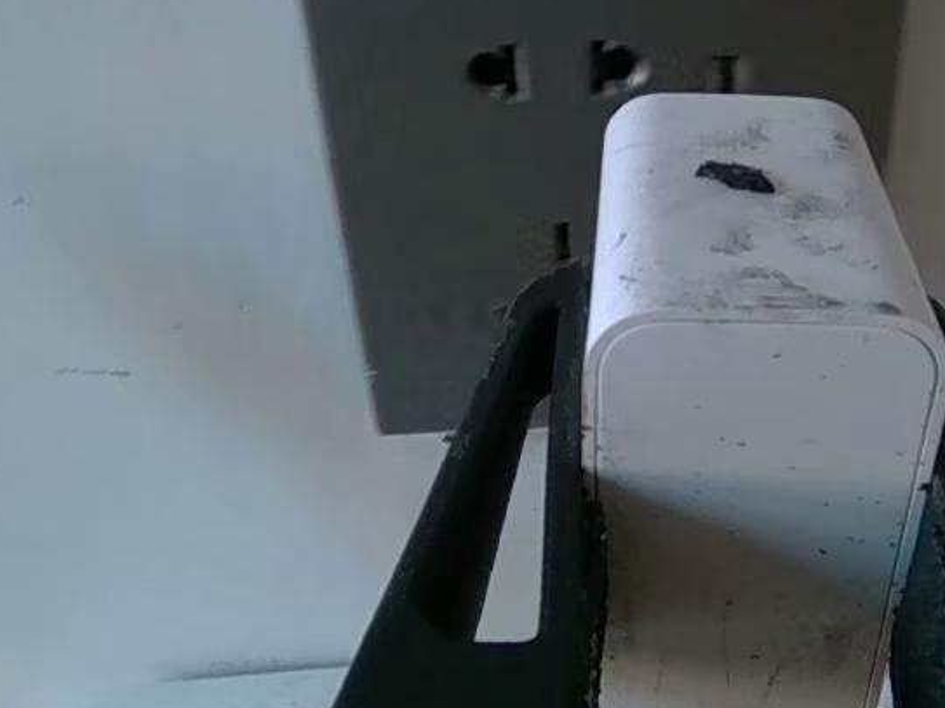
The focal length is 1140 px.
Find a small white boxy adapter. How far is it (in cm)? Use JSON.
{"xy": [756, 409], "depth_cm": 9.5}
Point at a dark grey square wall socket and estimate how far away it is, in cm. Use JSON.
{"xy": [455, 150], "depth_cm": 18.9}
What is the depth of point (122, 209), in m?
0.196
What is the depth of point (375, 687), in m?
0.077
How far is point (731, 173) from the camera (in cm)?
11.2
